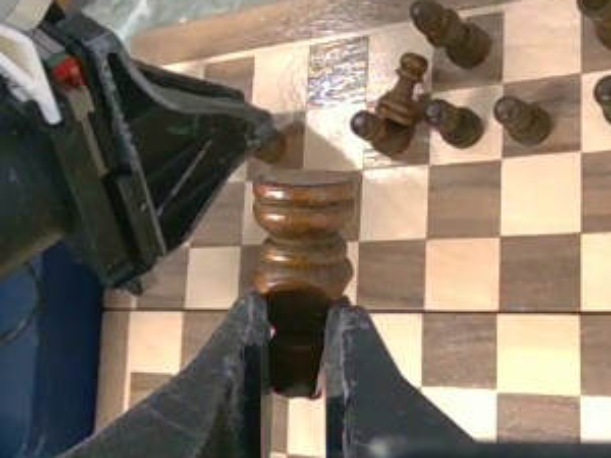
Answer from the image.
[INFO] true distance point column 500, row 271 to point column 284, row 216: 8.0 in
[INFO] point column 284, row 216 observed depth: 5.5 in
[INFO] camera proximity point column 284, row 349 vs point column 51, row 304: point column 284, row 349
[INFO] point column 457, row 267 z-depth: 13.3 in
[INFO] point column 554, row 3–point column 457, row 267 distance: 4.2 in
